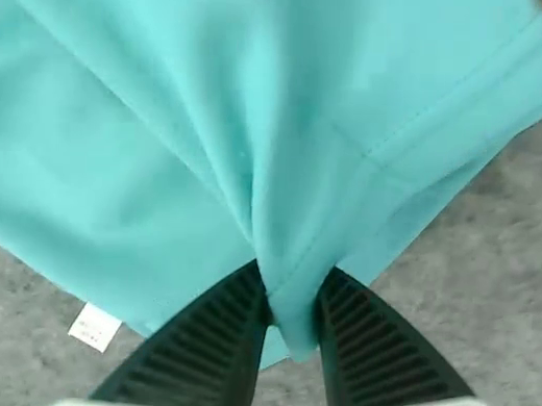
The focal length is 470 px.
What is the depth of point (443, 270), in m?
0.170
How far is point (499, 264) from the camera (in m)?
0.168
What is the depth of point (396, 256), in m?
0.160
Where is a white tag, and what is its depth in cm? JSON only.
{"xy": [94, 328], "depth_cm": 18.7}
